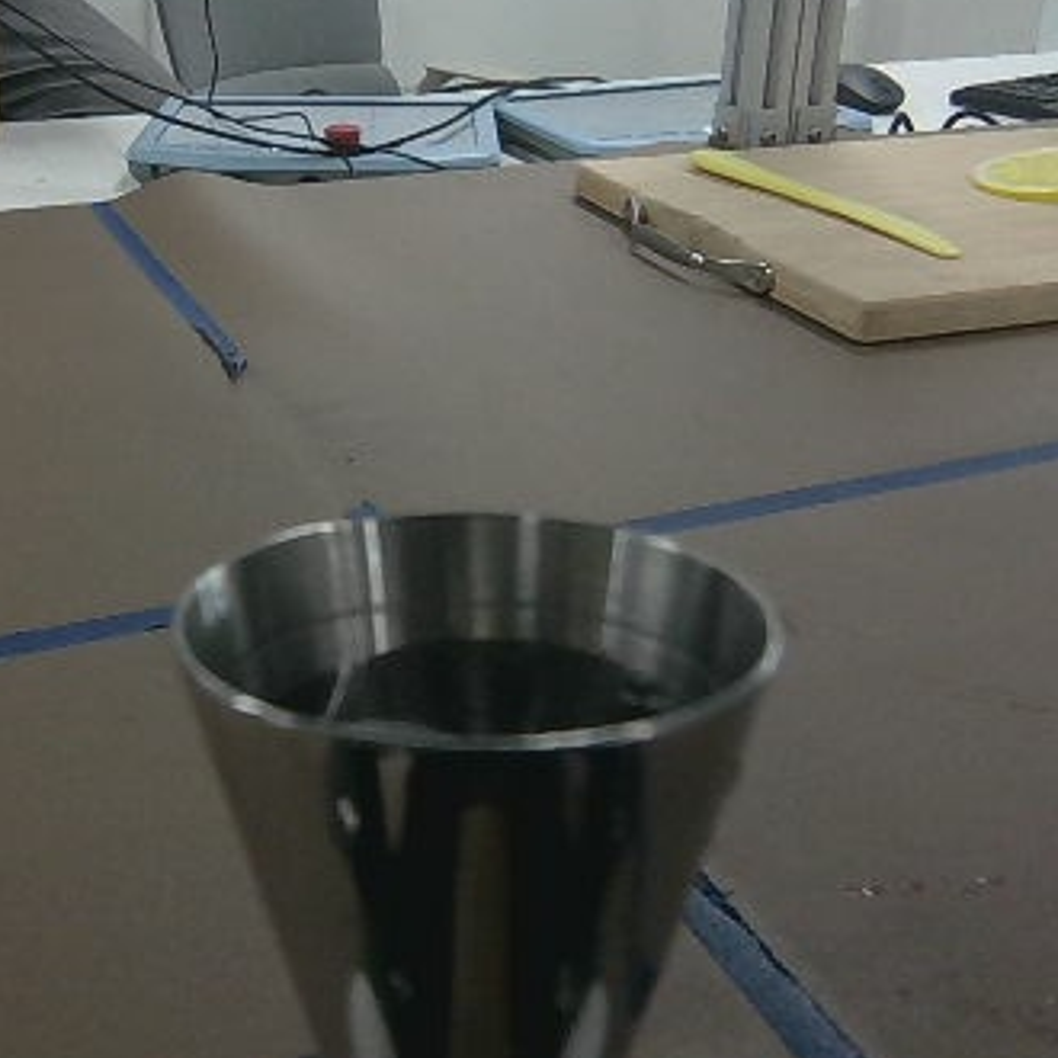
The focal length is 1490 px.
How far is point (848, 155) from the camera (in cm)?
78.1
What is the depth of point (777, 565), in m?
0.409
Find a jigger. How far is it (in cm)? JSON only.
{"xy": [453, 755], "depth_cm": 10.0}
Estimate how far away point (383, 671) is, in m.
0.138
